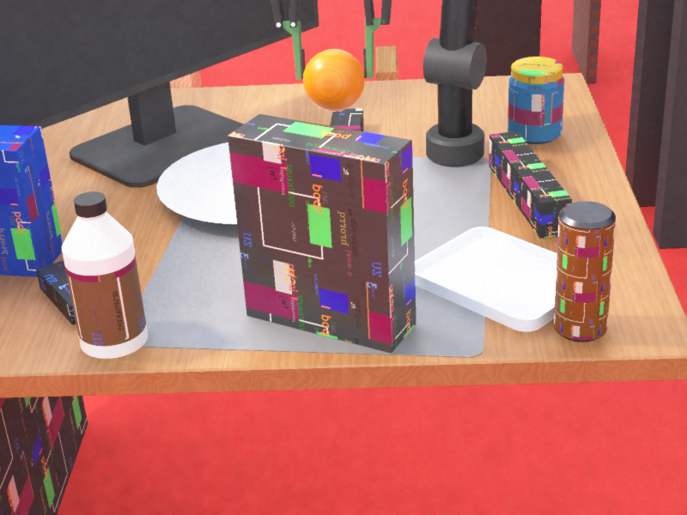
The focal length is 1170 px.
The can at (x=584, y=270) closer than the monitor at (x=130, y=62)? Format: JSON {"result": true}
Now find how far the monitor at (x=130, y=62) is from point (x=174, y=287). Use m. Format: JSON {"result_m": 0.39}
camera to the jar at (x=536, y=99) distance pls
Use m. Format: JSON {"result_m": 1.53}
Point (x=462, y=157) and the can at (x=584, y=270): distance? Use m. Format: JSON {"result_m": 0.43}
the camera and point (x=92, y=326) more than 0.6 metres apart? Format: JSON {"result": true}
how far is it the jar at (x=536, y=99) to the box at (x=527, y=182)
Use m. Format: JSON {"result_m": 0.21}
